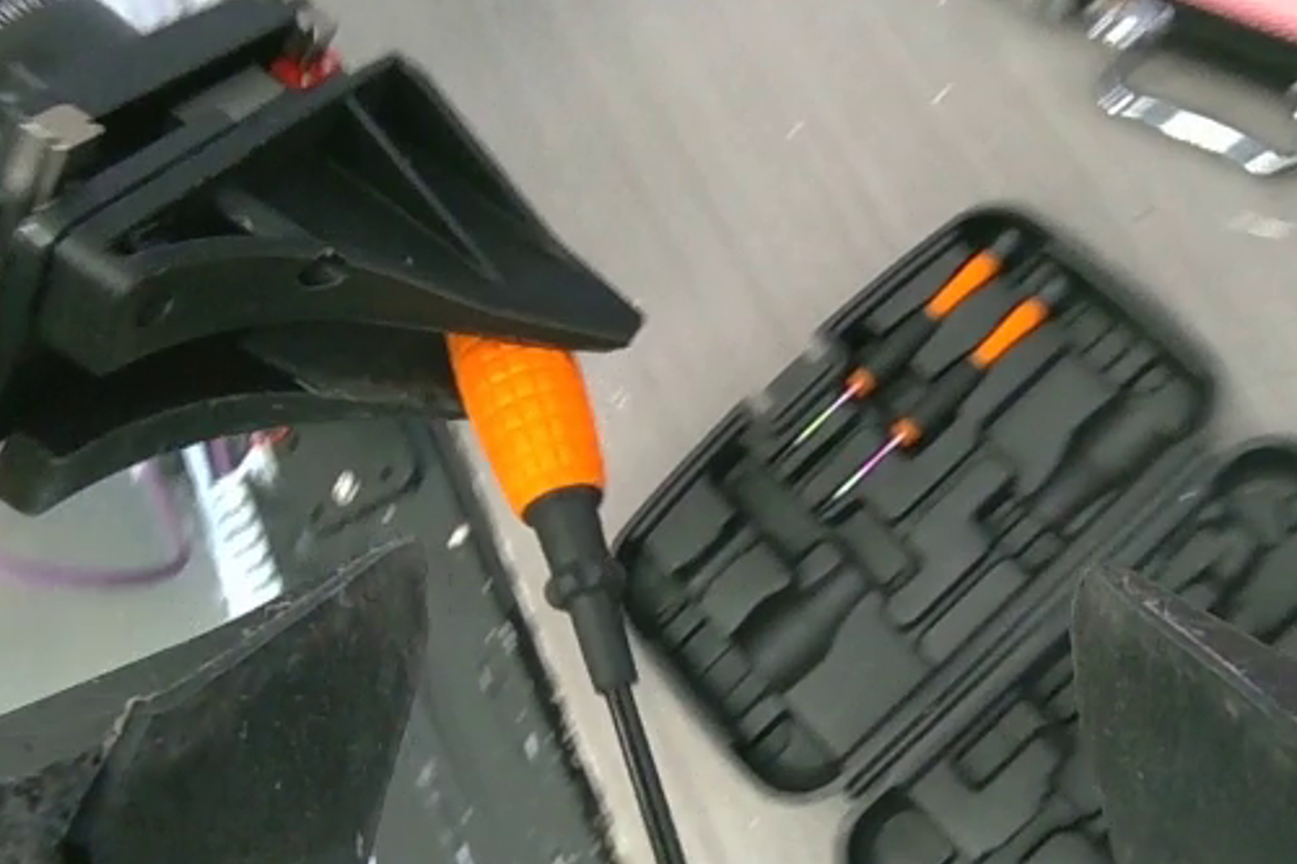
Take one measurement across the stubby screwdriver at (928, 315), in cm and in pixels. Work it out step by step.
Physical span ≈ 13.1 cm
Opposite edges: (800, 444), (1013, 231)
Span in the image = √((1013 - 800)² + (444 - 231)²) = 301 px
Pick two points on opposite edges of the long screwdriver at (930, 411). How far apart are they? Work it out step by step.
Physical span ≈ 13.1 cm
Opposite edges: (845, 496), (1062, 280)
Span in the image = √((1062 - 845)² + (496 - 280)²) = 306 px
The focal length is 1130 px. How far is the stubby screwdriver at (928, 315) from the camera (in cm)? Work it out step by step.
Distance = focal length · physical span / span in the image = 1130 · 13.1 / 301 = 49.2 cm
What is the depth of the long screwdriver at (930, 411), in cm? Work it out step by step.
Distance = focal length · physical span / span in the image = 1130 · 13.1 / 306 = 48.4 cm
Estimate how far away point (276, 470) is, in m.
0.564
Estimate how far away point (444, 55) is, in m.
0.618
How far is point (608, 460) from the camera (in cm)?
53.3
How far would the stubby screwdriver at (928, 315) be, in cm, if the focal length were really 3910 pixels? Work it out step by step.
Distance = focal length · physical span / span in the image = 3910 · 13.1 / 301 = 170.2 cm
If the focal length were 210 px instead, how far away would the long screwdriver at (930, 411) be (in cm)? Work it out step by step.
Distance = focal length · physical span / span in the image = 210 · 13.1 / 306 = 9.0 cm
